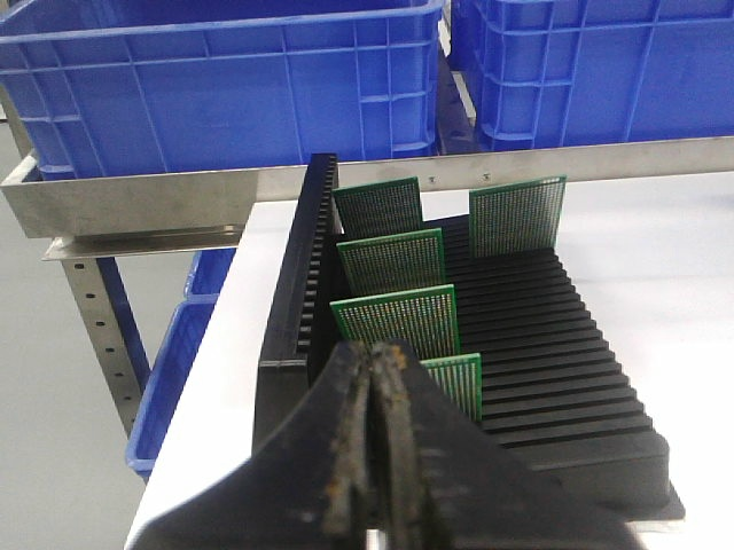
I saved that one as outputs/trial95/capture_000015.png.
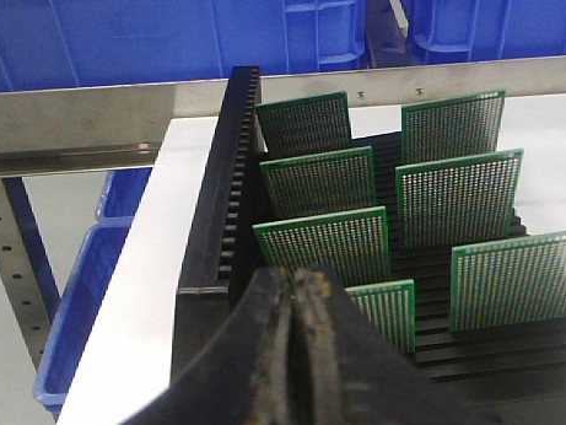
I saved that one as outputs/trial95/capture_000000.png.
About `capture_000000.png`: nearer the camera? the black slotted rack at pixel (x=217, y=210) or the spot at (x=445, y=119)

the black slotted rack at pixel (x=217, y=210)

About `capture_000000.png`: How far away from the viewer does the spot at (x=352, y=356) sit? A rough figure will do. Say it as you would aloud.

eighty-six millimetres

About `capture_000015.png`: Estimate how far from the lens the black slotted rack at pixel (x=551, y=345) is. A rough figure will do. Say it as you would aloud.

three hundred twenty-three millimetres

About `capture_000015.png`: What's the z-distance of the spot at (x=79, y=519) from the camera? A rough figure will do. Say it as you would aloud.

one thousand sixty-eight millimetres

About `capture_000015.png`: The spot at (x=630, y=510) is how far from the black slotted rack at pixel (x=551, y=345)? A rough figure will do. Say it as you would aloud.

ninety-one millimetres

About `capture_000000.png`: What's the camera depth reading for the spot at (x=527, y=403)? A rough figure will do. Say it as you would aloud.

two hundred fifty-nine millimetres

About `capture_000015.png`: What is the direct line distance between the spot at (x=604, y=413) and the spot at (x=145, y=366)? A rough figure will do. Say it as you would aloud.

eight hundred eleven millimetres

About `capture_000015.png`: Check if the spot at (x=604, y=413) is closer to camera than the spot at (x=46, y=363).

yep

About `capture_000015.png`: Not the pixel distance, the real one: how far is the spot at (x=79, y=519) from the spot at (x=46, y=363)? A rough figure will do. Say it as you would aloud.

five hundred thirty-one millimetres

